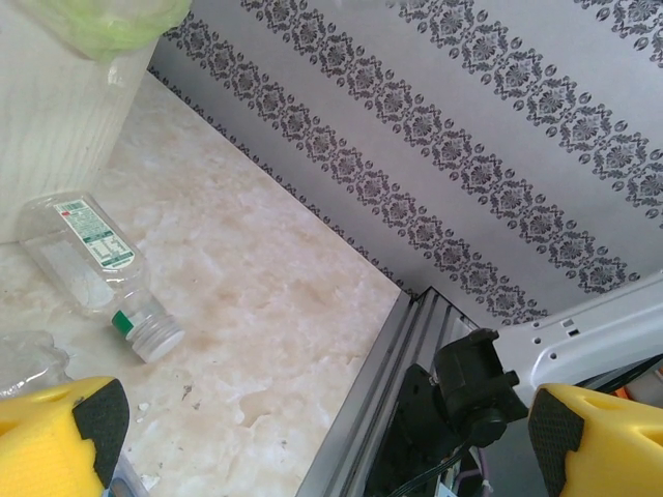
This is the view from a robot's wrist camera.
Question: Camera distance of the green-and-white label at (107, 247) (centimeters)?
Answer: around 33.5 centimeters

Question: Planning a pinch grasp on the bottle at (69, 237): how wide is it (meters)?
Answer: around 0.068 meters

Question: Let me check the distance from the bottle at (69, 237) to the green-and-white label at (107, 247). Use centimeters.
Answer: around 2.9 centimeters

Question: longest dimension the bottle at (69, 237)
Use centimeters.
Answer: around 16.8 centimeters

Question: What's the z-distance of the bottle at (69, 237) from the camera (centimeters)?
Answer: around 32.8 centimeters

